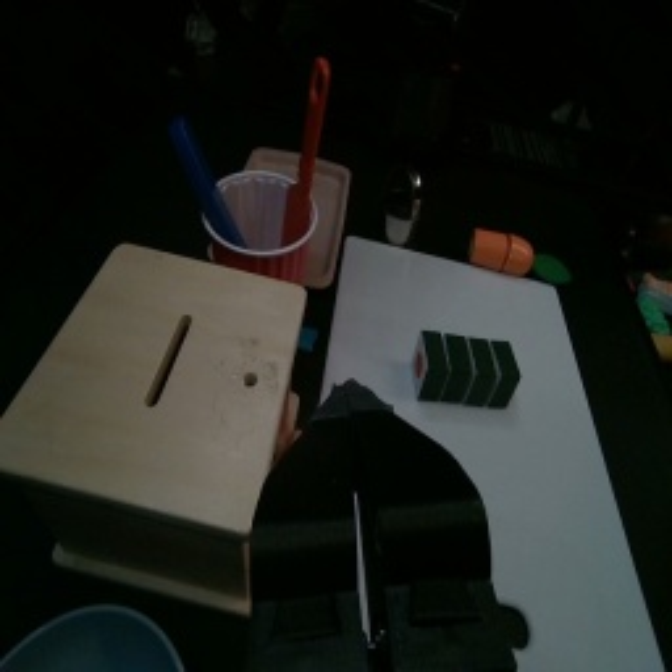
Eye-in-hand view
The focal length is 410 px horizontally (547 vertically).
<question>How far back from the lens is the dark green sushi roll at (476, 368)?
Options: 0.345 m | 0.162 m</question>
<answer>0.345 m</answer>
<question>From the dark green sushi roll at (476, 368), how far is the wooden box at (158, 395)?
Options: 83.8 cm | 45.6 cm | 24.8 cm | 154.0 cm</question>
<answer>24.8 cm</answer>
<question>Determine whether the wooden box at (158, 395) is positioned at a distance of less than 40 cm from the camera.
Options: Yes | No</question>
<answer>Yes</answer>
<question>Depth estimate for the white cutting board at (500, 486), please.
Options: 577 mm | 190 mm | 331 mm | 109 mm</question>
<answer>331 mm</answer>
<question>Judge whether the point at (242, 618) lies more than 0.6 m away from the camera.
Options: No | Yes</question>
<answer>No</answer>
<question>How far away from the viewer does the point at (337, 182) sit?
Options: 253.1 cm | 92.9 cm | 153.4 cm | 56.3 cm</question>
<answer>56.3 cm</answer>
